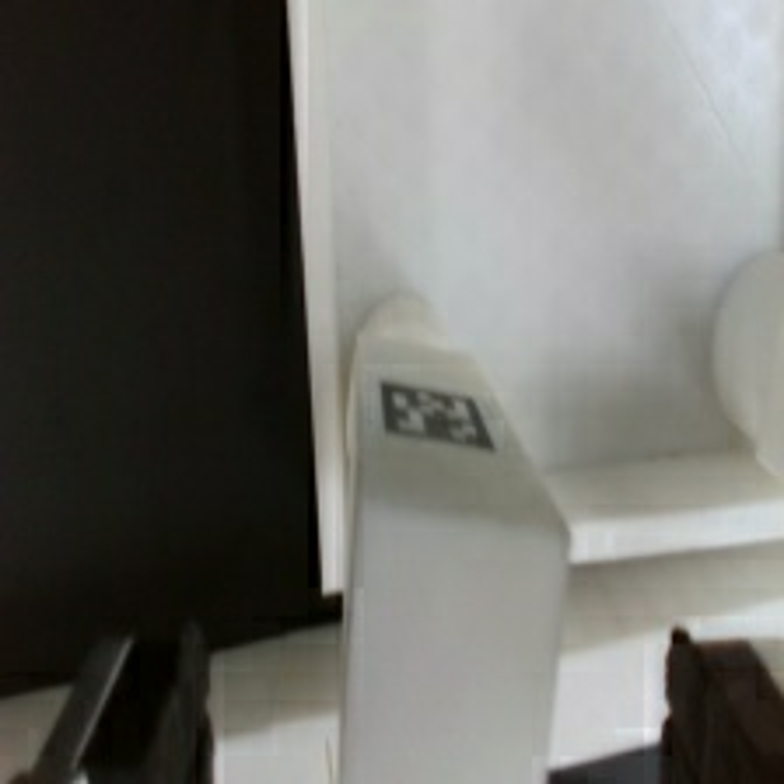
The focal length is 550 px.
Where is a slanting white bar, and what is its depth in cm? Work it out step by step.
Position in the image: (460, 575)
Endpoints: (354, 541), (564, 548)
Size in pixels = √((564 − 354)² + (548 − 541)²) = 210 px
Physical size ≈ 3.1 cm
Distance from the camera = focal length × physical size / size in pixels = 550 × 3.1 / 210 = 8.1 cm
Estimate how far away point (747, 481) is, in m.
0.17
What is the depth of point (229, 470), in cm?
17.7
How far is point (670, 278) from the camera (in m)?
0.17
